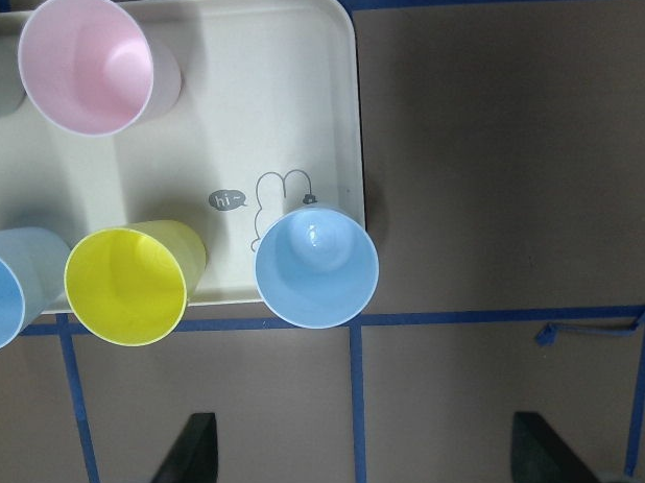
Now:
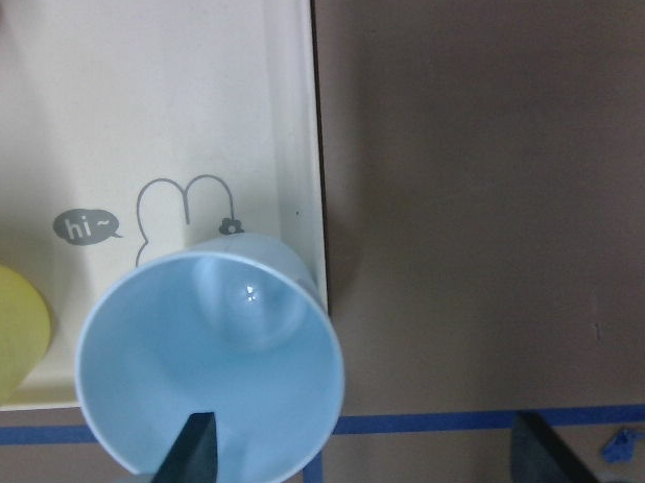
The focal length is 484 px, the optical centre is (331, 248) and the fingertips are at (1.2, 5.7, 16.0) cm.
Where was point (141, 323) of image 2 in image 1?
[271, 250]
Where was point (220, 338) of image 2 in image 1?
[304, 264]
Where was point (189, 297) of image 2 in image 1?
[287, 240]
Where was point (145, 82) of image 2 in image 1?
[262, 118]
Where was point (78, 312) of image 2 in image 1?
[221, 249]
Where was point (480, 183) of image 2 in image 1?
[457, 172]
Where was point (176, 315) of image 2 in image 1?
[283, 249]
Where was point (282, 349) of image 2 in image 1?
[340, 270]
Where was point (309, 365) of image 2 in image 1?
[358, 274]
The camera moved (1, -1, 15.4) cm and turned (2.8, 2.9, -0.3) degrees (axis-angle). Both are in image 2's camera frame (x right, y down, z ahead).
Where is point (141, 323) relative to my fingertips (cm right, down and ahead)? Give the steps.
In image 1: (271, 250)
Lens distortion: small
Corrected for the turn = (271, 250) rotated by (-2.8, -2.9, 0.3) degrees = (246, 273)
Disparity in x = 246 - 141 = 105 px
Pixels from centre = 246 - 331 = -85 px
Depth = (focal length · move right - pixels from centre · move ahead) / disparity = (484 · 1 - (-85) · 15.4) / 105 = (484 - (-1309)) / 105 = 1793 / 105 = 17.1 cm
Right of the camera = (x - centre x) · depth / focal length = (141 - 331) · 17.1 / 484 = -6.7 cm
Down from the camera = (y - centre y) · depth / focal length = (323 - 248) · 17.1 / 484 = 2.6 cm
Offset = (right, down, depth) - fingertips = (-6.7, 2.6, 17.1) - (1.2, 5.7, 16.0) = (-7.9, -3.1, 1.1) cm
Would closing now pinch that exact spot? no
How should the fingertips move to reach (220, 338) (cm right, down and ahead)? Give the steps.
In image 1: (304, 264)
Lens distortion: small
Corrected for the turn = (304, 264) rotated by (-2.8, -2.9, 0.3) degrees = (279, 288)
Disparity in x = 279 - 220 = 59 px
Pixels from centre = 279 - 331 = -52 px
Depth = (focal length · move right - pixels from centre · move ahead) / disparity = (484 · 1 - (-52) · 15.4) / 59 = (484 - (-800.8)) / 59 = 1284.8 / 59 = 21.8 cm
Right of the camera = (x - centre x) · depth / focal length = (220 - 331) · 21.8 / 484 = -5.0 cm
Down from the camera = (y - centre y) · depth / focal length = (338 - 248) · 21.8 / 484 = 4.1 cm
Offset = (right, down, depth) - fingertips = (-5.0, 4.1, 21.8) - (1.2, 5.7, 16.0) = (-6.2, -1.6, 5.8) cm
Would closing now pinch that exact spot? no
